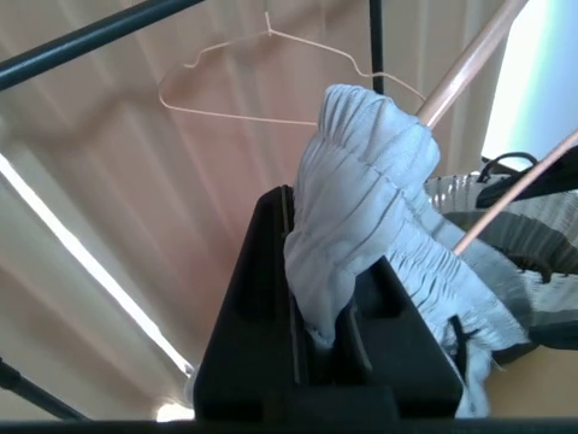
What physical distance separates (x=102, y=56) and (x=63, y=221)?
0.26 meters

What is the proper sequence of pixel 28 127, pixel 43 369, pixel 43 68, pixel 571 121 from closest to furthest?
pixel 43 68
pixel 28 127
pixel 43 369
pixel 571 121

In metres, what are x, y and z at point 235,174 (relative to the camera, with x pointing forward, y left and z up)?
(0.837, 0.116, 0.092)

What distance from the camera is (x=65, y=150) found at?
59.1cm

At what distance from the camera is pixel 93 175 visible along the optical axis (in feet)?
2.09

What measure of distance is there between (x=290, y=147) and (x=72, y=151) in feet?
1.51

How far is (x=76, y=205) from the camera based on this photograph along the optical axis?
607mm

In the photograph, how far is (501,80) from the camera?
1383 mm

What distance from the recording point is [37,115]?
1.790ft

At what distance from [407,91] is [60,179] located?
0.88 m

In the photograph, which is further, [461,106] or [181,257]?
[461,106]

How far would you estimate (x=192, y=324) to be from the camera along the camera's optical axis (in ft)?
3.21

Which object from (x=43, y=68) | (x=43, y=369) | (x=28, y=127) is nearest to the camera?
(x=43, y=68)

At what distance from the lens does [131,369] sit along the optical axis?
0.98 metres

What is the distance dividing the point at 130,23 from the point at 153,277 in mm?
560

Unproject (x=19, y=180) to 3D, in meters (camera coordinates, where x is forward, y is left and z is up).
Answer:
(0.543, 0.386, 0.053)

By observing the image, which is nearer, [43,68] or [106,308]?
[43,68]

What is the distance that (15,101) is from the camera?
50.9 centimetres

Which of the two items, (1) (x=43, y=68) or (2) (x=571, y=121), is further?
(2) (x=571, y=121)

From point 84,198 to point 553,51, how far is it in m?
1.34

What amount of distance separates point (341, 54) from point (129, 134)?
1.586 feet

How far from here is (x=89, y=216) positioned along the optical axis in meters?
0.64

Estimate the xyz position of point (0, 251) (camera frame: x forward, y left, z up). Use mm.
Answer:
(626, 478, -57)
